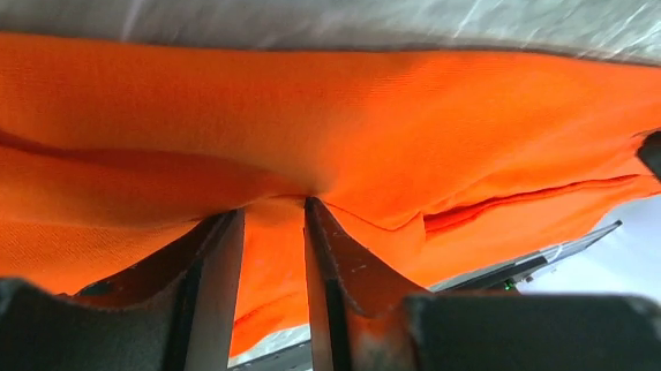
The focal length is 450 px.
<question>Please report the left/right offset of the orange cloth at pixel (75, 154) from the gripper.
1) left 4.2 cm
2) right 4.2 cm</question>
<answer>1</answer>
